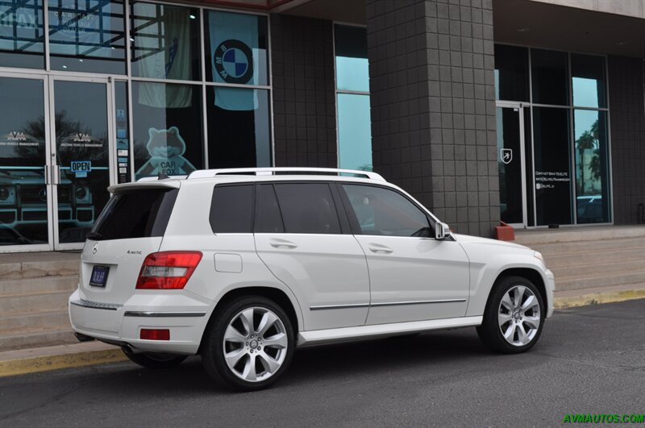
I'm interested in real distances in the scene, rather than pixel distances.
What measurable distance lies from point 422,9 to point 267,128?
12.0 feet

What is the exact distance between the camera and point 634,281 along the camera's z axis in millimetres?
13148

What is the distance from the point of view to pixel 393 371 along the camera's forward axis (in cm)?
712

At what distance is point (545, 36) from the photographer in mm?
16953

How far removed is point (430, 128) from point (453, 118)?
527mm

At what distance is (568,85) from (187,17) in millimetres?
9455

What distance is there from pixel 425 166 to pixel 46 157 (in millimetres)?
5719

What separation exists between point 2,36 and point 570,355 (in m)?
9.26

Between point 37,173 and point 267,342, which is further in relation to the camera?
point 37,173

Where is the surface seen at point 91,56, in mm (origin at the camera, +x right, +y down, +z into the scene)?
(-3646, -2494, 12719)

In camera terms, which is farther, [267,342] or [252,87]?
[252,87]

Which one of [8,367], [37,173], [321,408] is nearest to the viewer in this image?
[321,408]

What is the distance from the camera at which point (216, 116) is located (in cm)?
1387

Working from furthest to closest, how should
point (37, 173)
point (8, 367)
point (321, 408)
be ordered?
point (37, 173)
point (8, 367)
point (321, 408)

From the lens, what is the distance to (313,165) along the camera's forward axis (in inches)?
576

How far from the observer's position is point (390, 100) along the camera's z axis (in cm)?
1270

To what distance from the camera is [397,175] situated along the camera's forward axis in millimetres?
12609

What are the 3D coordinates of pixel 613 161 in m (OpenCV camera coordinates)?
(6.95, -1.25, 19.27)

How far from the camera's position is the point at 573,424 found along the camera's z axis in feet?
17.4

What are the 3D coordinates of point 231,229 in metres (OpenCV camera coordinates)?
(-0.73, 0.12, 6.46)

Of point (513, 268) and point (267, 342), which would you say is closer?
point (267, 342)

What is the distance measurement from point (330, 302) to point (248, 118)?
26.2 ft

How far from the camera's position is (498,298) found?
7617 mm
